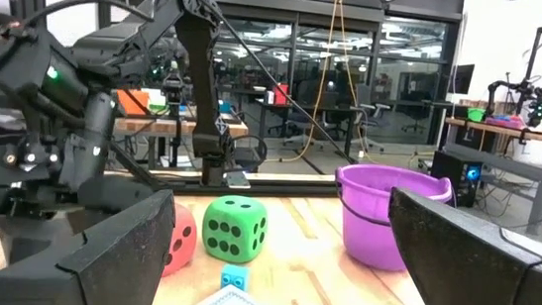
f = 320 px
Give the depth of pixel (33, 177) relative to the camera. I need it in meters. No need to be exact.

0.26 meters

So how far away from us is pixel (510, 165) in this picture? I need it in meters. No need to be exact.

2.89 meters

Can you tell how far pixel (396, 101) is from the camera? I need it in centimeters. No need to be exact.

508 centimeters

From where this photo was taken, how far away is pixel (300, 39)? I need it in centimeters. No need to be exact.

461 centimeters

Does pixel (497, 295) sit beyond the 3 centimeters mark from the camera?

yes

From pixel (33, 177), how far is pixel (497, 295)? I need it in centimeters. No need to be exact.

31 centimeters

